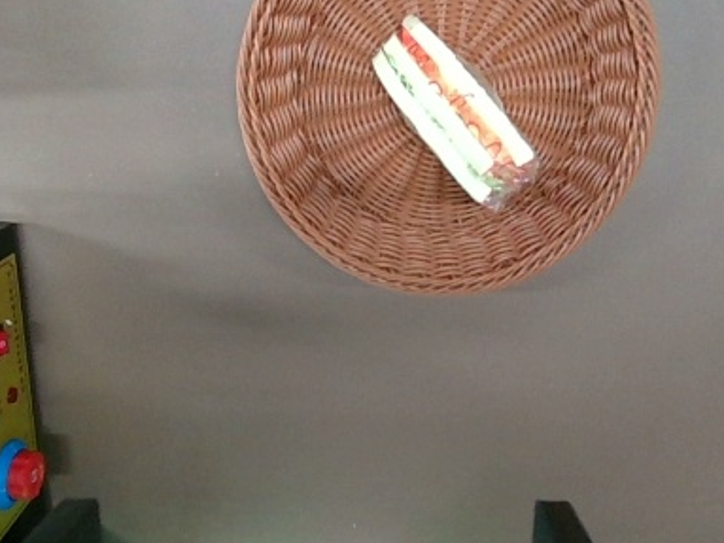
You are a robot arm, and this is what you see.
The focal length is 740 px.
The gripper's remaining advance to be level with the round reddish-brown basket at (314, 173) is 42 cm.
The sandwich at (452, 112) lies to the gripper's right.
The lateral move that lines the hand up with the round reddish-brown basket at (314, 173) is 3 cm left.
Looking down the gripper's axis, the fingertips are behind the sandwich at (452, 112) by 34 cm.
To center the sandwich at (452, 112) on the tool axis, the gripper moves 6 cm right and 11 cm up.
